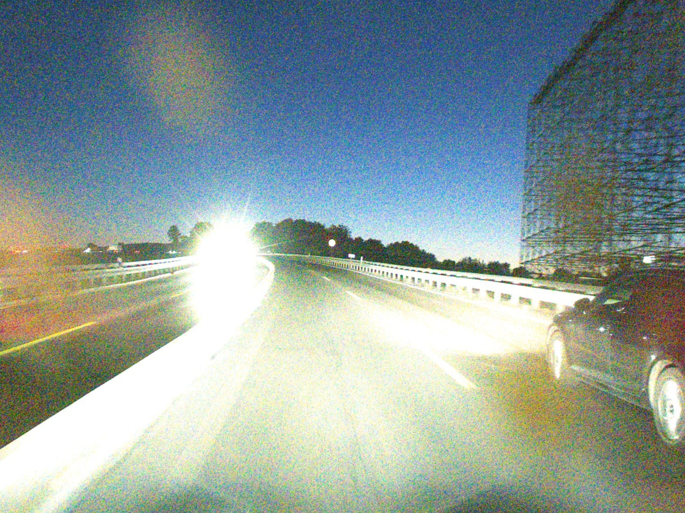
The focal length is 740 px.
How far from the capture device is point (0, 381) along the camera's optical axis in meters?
8.64

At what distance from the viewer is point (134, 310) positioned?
19390mm

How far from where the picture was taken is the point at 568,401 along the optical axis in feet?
25.9

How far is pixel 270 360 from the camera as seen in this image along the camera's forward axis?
34.9 feet

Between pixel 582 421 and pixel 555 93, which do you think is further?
pixel 555 93

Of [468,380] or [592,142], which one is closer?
[468,380]

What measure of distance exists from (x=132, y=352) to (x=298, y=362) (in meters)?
2.71

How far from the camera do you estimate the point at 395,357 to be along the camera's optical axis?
11009 mm

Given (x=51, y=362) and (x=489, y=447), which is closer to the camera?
(x=489, y=447)

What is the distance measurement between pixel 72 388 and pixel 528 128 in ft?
209

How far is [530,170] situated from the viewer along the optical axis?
64613 mm

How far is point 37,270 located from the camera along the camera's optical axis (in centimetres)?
2352

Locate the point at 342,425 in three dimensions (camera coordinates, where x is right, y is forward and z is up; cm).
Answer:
(0, 662, -145)

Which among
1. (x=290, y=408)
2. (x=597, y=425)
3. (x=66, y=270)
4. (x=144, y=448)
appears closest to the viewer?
(x=144, y=448)

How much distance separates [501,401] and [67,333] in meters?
8.92

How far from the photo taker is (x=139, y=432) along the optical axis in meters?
5.93

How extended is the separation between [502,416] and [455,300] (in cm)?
1866

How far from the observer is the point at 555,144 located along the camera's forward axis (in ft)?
185

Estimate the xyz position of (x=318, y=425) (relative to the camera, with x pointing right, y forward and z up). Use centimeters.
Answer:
(-22, 664, -145)

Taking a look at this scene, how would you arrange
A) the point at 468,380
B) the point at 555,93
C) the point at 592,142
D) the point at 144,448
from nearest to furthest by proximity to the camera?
the point at 144,448 → the point at 468,380 → the point at 592,142 → the point at 555,93

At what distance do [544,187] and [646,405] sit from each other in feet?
178

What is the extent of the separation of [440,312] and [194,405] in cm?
1327

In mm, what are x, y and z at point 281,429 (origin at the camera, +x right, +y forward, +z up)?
(-534, 6457, -1444)
